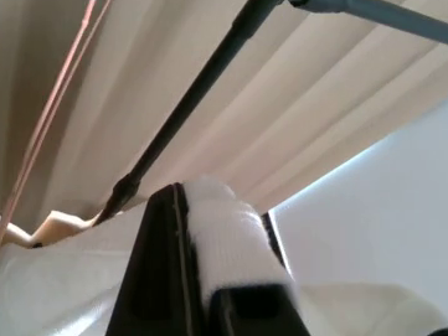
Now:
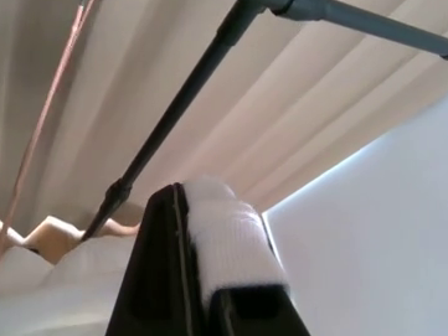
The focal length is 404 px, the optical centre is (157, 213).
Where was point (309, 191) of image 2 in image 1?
[315, 189]
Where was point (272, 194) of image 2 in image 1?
[277, 192]
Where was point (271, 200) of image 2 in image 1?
[276, 198]
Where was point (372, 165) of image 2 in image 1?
[380, 164]
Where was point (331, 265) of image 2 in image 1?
[336, 265]
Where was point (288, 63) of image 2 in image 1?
[297, 60]
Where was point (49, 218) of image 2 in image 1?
[53, 213]
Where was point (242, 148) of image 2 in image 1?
[248, 145]
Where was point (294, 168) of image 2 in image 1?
[300, 166]
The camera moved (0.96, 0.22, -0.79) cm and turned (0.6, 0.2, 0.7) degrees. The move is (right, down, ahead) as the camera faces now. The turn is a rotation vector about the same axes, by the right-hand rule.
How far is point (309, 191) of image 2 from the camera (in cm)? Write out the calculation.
Same point in image 1: (315, 189)
Lens distortion: small
Corrected for the turn = (315, 189) rotated by (-0.6, -0.2, -0.7) degrees = (313, 191)
Disparity in x = 313 − 309 = 4 px, too small to triangulate
Depth by eye ≈ 147.6 cm
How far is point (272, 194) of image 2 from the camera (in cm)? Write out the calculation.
Same point in image 1: (277, 192)
Lens distortion: small
Corrected for the turn = (277, 192) rotated by (-0.6, -0.2, -0.7) degrees = (275, 195)
Disparity in x = 275 − 272 = 3 px, too small to triangulate
Depth by eye ≈ 151.6 cm
